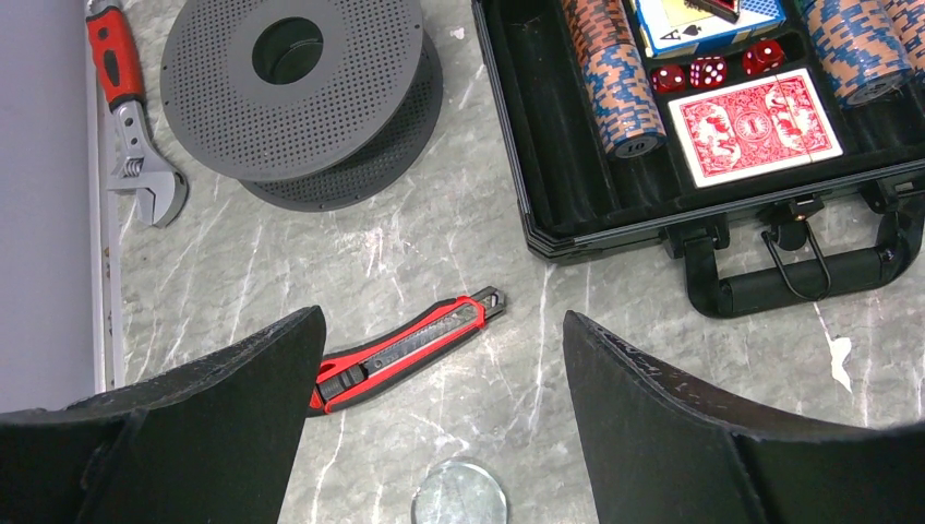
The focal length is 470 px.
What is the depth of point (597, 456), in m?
0.112
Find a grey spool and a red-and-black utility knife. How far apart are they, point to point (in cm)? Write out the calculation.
Grey spool: at (274, 122), depth ≈ 32.0 cm
Red-and-black utility knife: at (361, 370), depth ≈ 32.4 cm
Gap across the image ≈ 18.0 cm
Depth gap = 32.4 - 32.0 = 0.4 cm
Straight-line distance = sqrt(gap across the image^2 + depth gap^2) = sqrt(18.0^2 + 0.4^2) = 18.0 cm
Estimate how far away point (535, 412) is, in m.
0.317
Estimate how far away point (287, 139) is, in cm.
31.4
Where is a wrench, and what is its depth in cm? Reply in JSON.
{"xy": [145, 177], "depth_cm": 39.0}
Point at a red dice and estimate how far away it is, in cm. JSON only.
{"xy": [763, 59], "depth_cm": 31.6}
